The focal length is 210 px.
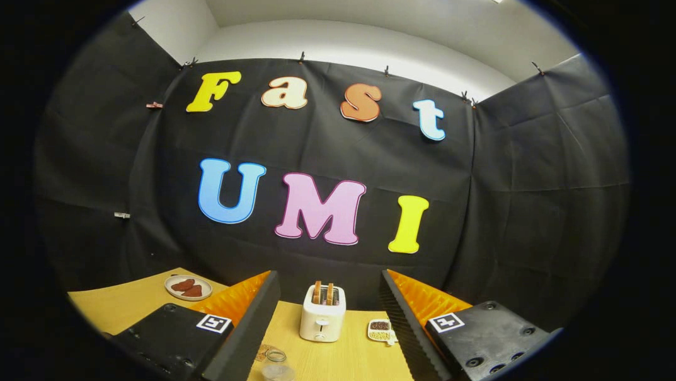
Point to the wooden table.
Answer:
(333, 366)

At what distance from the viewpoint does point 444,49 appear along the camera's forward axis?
108.3 cm

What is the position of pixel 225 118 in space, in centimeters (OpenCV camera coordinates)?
(-54.9, -40.4, 85.3)

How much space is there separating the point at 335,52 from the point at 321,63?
0.651 feet

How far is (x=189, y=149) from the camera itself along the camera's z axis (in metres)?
0.814

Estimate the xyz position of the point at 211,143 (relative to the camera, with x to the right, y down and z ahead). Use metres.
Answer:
(-0.600, -0.256, 0.828)

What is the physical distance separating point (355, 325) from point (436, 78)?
1528 millimetres

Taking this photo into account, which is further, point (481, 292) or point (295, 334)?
point (481, 292)

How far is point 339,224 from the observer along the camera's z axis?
31.95 inches

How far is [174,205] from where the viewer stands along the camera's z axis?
2.537 feet

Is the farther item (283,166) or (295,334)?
(283,166)

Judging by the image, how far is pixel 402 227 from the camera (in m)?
0.834

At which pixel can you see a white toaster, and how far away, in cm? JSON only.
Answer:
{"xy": [321, 317], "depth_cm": 44.0}

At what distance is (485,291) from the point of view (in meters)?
0.637

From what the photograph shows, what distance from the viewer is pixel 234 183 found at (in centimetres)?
80.5

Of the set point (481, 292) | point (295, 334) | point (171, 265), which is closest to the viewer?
point (295, 334)

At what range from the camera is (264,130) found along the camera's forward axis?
2.801ft

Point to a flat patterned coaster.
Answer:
[264,349]

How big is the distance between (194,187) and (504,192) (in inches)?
56.35

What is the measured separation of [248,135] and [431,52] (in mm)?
1432
